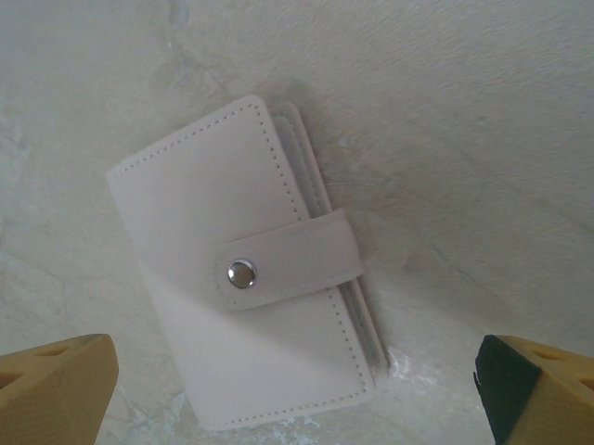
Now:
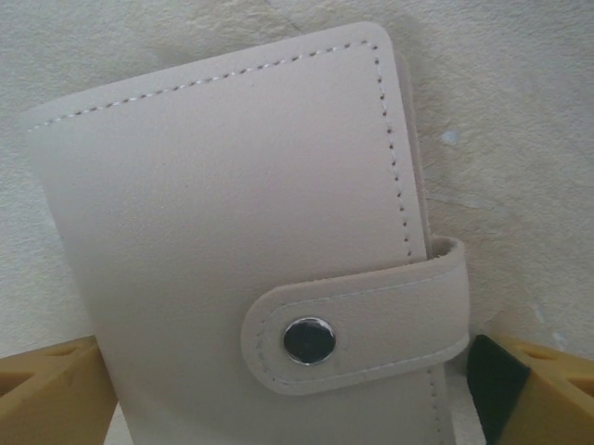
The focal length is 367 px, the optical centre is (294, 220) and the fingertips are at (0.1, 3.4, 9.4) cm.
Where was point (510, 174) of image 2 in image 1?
[389, 158]
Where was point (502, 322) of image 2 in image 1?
[414, 265]
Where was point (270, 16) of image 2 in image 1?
[229, 95]
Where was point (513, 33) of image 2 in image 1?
[367, 71]
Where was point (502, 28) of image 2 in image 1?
[359, 69]
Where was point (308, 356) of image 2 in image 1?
[241, 284]
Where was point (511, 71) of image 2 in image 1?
[372, 93]
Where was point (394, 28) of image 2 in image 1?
[296, 85]
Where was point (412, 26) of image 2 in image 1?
[306, 82]
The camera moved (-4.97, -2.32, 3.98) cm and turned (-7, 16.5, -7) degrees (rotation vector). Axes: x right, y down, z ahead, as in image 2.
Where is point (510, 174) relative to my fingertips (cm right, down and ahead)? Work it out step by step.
Match in image 1: (389, 158)
Lens distortion: small
With the camera's turn undone = (389, 158) rotated by (7, -16.5, 7) degrees = (292, 119)
Parallax in x = 292 - 510 = -218 px
Pixels from centre = 292 - 294 = -2 px
Depth = (focal length * move right - pixels from centre * move ahead) / parallax = (367 * (-4.97) - (-2) * 3.98) / (-218) = (-1823.99 - (-7.96)) / (-218) = -1816.03 / (-218) = 8.3 cm
Right of the camera = (x - centre x) * depth / focal length = (510 - 294) * 8.3 / 367 = 4.9 cm
Down from the camera = (y - centre y) * depth / focal length = (174 - 220) * 8.3 / 367 = -1.0 cm
Offset = (right, down, depth) - fingertips = (4.9, -1.0, 8.3) - (0.1, 3.4, 9.4) = (4.8, -4.4, -1.1) cm
If I closed now, would that point be between the fingertips? no
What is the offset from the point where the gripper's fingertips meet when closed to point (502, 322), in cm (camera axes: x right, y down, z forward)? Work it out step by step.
Match in image 1: (414, 265)
Lens distortion: small
With the camera's turn undone = (414, 265) rotated by (7, -16.5, 7) degrees = (301, 226)
Parallax in x = 301 - 502 = -201 px
Pixels from centre = 301 - 294 = 7 px
Depth = (focal length * move right - pixels from centre * move ahead) / parallax = (367 * (-4.97) - 7 * 3.98) / (-201) = (-1823.99 - 27.86) / (-201) = -1851.85 / (-201) = 9.2 cm
Right of the camera = (x - centre x) * depth / focal length = (502 - 294) * 9.2 / 367 = 5.2 cm
Down from the camera = (y - centre y) * depth / focal length = (322 - 220) * 9.2 / 367 = 2.6 cm
Offset = (right, down, depth) - fingertips = (5.2, 2.6, 9.2) - (0.1, 3.4, 9.4) = (5.1, -0.8, -0.2) cm
If I closed now, would that point be between the fingertips? no
